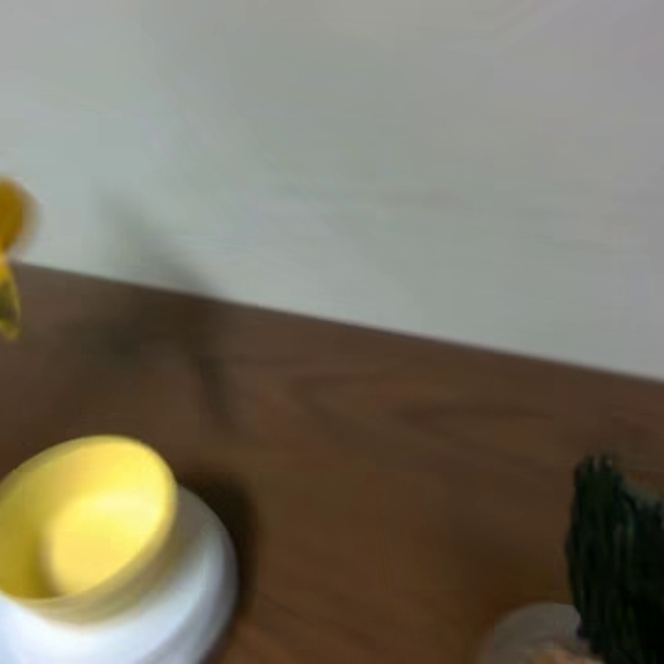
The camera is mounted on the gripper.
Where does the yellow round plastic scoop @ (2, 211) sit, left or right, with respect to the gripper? Left, that's it.
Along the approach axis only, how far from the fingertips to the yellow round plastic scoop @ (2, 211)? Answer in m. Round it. Approximately 0.34 metres.
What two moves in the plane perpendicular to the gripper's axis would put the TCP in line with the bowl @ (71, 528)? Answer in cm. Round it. Shift 12 centimetres to the left and 22 centimetres down.
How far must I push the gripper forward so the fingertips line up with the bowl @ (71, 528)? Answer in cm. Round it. 24 centimetres or so.
